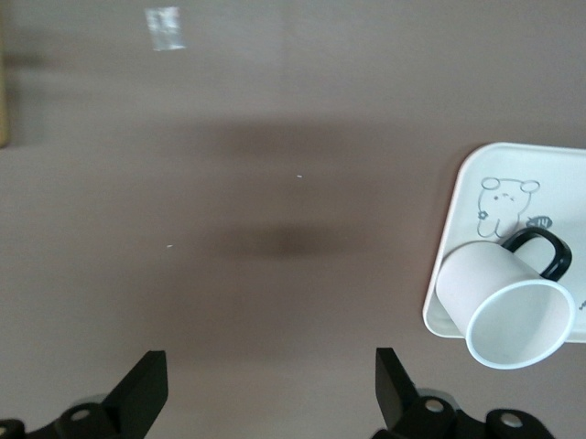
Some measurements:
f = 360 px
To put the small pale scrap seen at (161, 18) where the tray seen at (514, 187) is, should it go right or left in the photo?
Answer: Right.
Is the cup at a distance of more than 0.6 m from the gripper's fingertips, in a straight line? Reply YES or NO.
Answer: NO.
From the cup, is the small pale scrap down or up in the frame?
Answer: Up.
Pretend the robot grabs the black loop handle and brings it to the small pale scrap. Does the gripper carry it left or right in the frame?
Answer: Left.
